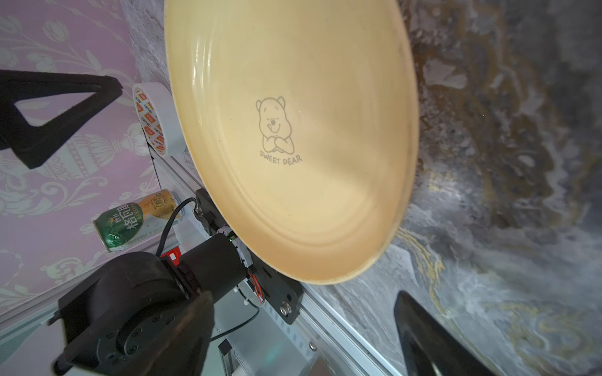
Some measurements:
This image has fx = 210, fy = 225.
I wonder which is closer to the gripper fingertips, the drink can at <137, 218> or the pale yellow plate at <293, 130>.
A: the pale yellow plate
B: the drink can
A
